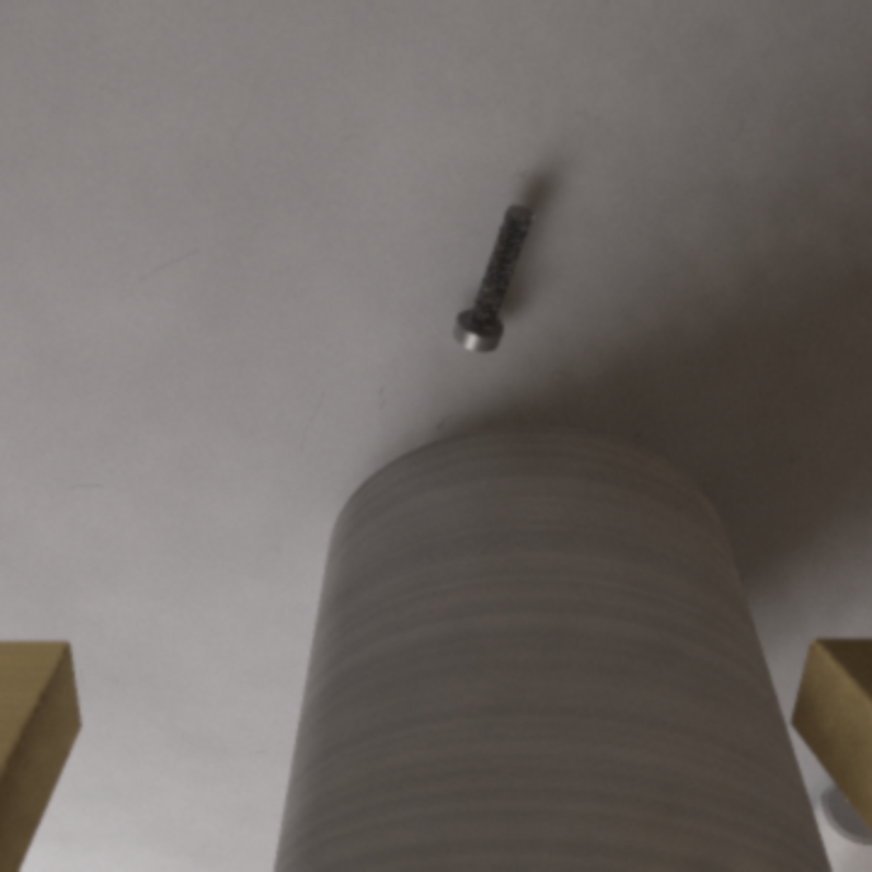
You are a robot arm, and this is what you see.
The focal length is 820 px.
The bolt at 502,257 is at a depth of 11.7 cm.
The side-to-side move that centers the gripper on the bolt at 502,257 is 1.4 cm to the right.
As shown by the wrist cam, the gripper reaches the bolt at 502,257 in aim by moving up.
